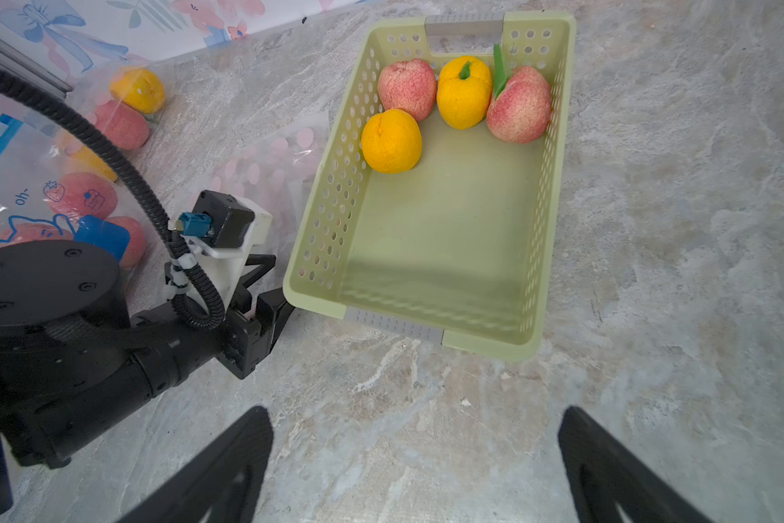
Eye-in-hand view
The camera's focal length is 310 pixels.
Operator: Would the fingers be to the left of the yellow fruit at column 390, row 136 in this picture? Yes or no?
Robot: no
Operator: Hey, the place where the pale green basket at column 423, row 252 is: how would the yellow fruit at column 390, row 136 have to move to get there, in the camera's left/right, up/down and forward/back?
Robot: 1.4 in right, 4.5 in down, 0.5 in forward
